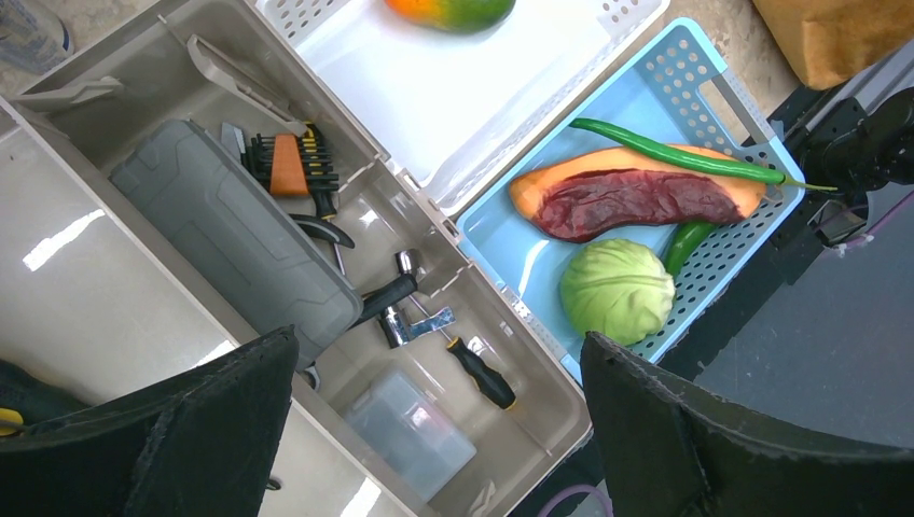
If I rotate the picture 270 degrees clockwise, is the gripper below or above the meat slab at (637, 203)?
Below.
Reading the photo as a north-up map, which of the green cabbage at (618, 291) or the meat slab at (637, 203) would you reach first when walking in from its southern edge?
The green cabbage.
Before grasping, the arm should get the meat slab at (637, 203) into the image centre. Should the camera yaw right or left?
Right.
